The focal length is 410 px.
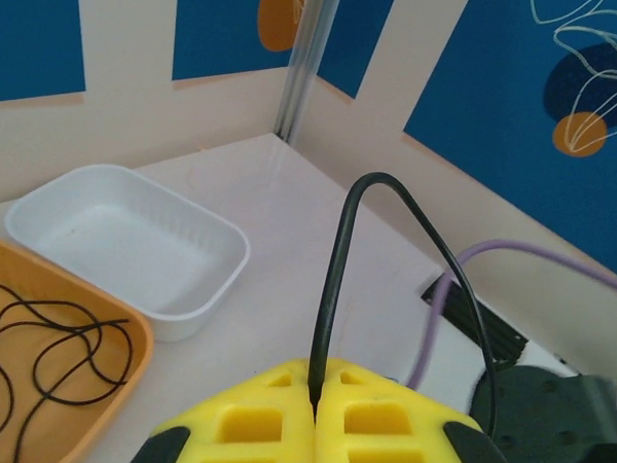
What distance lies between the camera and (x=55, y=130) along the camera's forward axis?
0.513 metres

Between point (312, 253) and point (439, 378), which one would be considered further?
point (312, 253)

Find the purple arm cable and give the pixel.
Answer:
[439, 298]

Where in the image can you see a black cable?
(335,262)

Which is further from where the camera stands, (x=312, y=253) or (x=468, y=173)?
(x=468, y=173)

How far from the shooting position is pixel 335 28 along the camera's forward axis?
71.4 cm

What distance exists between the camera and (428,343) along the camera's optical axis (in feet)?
1.722

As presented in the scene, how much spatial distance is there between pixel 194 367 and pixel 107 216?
0.806 ft

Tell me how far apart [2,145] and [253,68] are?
393mm

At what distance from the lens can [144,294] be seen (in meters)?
0.468

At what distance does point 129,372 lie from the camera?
1.279 ft

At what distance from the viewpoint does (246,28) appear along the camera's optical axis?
2.078ft

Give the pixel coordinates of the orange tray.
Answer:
[135, 345]

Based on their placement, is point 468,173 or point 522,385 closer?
point 522,385

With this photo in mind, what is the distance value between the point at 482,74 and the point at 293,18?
0.331m

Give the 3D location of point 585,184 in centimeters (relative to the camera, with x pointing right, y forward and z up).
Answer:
(38.2, 55.1, 6.4)

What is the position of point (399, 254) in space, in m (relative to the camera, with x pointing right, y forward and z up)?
(0.148, 0.658, -0.038)

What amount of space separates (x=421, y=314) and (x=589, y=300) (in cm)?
26.3

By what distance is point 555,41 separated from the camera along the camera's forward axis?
519 millimetres

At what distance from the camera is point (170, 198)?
515 mm
